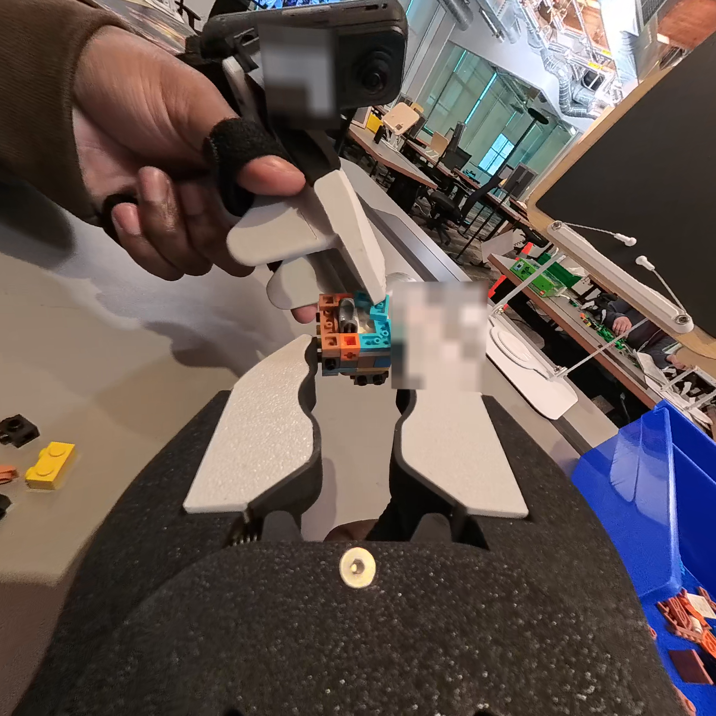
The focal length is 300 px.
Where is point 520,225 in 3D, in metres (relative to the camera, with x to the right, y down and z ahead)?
(2.142, -1.750, 3.954)

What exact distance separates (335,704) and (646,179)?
1.900 feet

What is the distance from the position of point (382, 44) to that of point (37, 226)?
24.9cm

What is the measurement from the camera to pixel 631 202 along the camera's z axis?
15.48 inches

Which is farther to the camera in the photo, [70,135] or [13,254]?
[13,254]

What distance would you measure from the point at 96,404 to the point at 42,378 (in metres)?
0.027

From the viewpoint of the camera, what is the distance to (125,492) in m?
0.064

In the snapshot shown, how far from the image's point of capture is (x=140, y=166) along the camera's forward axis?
15.8 centimetres

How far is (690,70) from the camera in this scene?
0.368 meters

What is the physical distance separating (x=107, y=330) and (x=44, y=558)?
0.119 meters

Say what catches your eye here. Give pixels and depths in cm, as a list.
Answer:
- block [348,341]: 12.9 cm

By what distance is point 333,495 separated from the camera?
18.1 cm

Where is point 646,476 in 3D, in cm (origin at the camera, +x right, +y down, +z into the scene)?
(19.2, 7.9, 20.0)

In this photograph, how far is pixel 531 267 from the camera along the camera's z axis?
1.520 meters

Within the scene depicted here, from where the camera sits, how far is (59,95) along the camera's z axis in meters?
0.136

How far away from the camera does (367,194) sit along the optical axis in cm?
68.0

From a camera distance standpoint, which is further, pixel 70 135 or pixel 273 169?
pixel 70 135

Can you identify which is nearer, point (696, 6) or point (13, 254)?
point (13, 254)
